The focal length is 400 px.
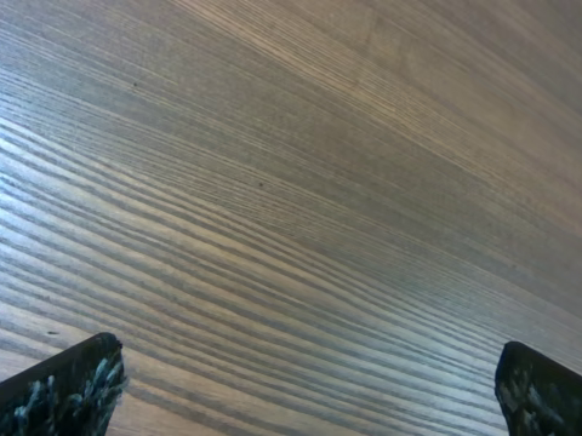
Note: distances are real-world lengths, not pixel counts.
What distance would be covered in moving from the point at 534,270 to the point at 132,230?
325 mm

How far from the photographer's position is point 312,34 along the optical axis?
0.30 m

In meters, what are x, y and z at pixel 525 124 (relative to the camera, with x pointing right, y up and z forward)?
(0.237, 0.095, 0.381)

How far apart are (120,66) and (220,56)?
6.3 centimetres

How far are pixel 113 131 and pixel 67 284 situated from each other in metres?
0.09

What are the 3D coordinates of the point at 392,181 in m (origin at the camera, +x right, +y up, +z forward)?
(0.078, 0.028, 0.298)

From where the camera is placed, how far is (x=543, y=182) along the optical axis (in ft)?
1.21

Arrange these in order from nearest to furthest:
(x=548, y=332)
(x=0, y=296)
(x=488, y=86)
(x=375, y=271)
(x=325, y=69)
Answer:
1. (x=0, y=296)
2. (x=375, y=271)
3. (x=325, y=69)
4. (x=548, y=332)
5. (x=488, y=86)

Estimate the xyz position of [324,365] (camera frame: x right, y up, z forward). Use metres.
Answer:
(0.021, -0.091, 0.242)

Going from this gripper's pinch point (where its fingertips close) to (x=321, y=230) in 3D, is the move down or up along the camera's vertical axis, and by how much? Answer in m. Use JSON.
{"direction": "up", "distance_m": 0.025}

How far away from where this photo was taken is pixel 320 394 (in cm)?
23.7

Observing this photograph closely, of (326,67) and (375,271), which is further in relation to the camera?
(326,67)

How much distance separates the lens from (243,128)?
0.855 feet

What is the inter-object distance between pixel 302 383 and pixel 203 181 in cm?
13.6

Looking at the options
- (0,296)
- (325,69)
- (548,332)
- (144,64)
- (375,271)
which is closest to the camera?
(0,296)

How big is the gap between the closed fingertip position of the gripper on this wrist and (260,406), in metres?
0.15

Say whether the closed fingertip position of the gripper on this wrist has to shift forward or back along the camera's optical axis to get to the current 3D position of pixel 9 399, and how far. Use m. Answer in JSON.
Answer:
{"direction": "back", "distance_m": 0.030}

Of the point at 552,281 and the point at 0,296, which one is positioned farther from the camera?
the point at 552,281

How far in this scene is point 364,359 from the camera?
25.3cm

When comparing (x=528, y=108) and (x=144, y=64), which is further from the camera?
(x=528, y=108)

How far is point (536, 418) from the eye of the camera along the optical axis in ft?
0.25

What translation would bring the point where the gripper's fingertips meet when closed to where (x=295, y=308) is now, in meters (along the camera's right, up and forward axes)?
(-0.002, -0.022, 0.149)

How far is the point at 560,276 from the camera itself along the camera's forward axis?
1.131 feet

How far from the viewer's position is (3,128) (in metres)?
0.21

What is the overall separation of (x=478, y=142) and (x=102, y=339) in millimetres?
346

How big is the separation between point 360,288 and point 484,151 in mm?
187

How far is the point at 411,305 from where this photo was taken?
10.87 inches
